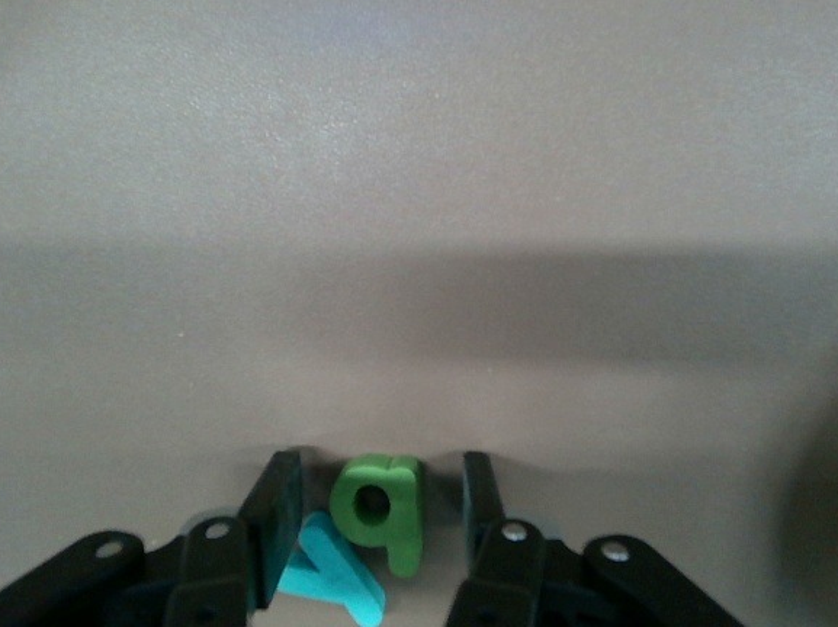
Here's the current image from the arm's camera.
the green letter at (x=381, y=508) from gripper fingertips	0.8 cm.
